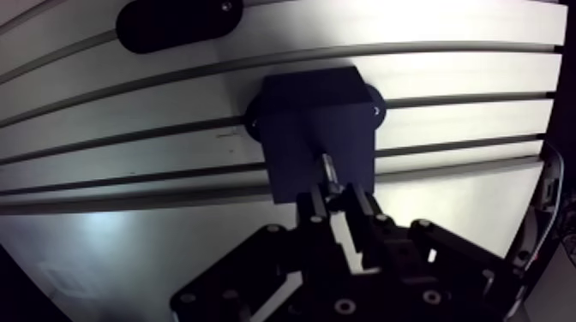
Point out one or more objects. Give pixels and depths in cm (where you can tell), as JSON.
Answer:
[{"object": "small rounded ear", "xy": [375, 108]}, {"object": "slotted bench", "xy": [111, 236], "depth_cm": 36.8}, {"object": "dark blue block", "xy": [313, 120], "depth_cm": 20.2}, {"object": "bolt", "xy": [328, 169], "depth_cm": 19.5}]

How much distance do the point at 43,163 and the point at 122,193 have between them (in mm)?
111

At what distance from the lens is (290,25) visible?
234mm

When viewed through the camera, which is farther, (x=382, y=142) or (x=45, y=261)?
(x=45, y=261)

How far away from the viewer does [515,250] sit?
0.36 meters

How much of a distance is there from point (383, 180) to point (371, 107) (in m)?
0.13

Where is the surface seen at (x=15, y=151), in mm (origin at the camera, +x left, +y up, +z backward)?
(321, 16, -311)

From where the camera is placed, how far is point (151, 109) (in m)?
0.28

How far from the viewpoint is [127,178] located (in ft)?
1.09

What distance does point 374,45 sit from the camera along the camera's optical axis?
244mm

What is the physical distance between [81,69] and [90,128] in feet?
0.21

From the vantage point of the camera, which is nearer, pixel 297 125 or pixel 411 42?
pixel 297 125

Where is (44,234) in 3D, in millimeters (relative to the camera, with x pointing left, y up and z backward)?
(332, -100, -379)

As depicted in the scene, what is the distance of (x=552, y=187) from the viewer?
0.948 ft

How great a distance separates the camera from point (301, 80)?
23.6cm

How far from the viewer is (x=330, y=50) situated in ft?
0.81

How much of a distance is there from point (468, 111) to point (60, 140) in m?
0.41

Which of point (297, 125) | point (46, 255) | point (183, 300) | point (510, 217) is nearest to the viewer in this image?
point (183, 300)
